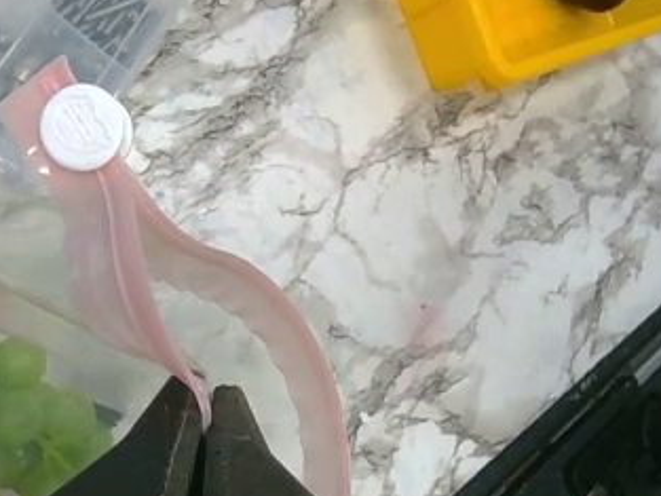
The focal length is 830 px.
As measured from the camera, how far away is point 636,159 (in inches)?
26.68

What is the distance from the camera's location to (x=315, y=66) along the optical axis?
0.494 m

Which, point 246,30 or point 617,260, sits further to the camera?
point 617,260

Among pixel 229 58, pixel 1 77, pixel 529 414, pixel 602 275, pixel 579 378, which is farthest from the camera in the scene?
pixel 602 275

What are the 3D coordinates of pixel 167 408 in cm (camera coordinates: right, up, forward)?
(-2.5, -2.4, 12.3)

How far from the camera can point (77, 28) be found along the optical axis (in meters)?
0.380

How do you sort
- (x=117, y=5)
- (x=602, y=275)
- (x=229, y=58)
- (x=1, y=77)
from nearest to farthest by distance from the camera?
(x=1, y=77) → (x=117, y=5) → (x=229, y=58) → (x=602, y=275)

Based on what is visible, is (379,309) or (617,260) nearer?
(379,309)

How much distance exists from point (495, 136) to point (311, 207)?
17.0cm

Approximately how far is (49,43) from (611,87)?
17.94 inches

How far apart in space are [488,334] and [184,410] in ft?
1.432

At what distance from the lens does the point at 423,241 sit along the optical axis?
520 mm

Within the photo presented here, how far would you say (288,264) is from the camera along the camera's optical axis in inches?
17.88

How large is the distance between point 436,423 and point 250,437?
402 mm

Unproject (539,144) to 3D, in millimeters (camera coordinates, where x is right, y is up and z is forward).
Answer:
(145, 72, 608)

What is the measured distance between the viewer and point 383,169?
51.1cm

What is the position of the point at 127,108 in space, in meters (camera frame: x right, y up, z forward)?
(-0.103, 0.070, 0.413)

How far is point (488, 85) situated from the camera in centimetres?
50.9

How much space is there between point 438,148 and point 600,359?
0.198 meters

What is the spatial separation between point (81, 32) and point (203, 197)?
10.2 centimetres

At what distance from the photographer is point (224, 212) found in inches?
17.17

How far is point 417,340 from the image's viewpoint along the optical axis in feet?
1.644

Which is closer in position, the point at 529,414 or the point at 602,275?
the point at 529,414
